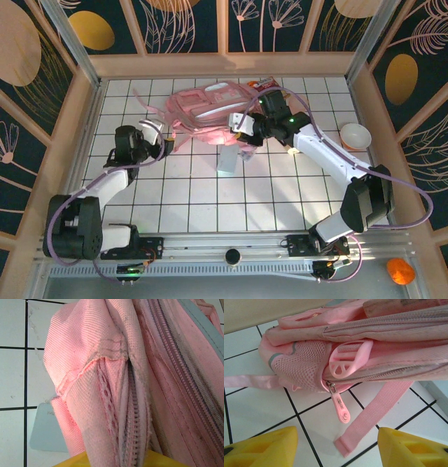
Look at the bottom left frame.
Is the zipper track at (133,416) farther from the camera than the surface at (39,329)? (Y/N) N
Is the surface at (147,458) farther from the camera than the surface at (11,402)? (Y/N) N
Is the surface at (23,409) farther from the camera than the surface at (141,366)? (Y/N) Y
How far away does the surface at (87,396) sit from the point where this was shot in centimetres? approximately 7.2 cm
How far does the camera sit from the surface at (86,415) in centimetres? approximately 7.0 cm
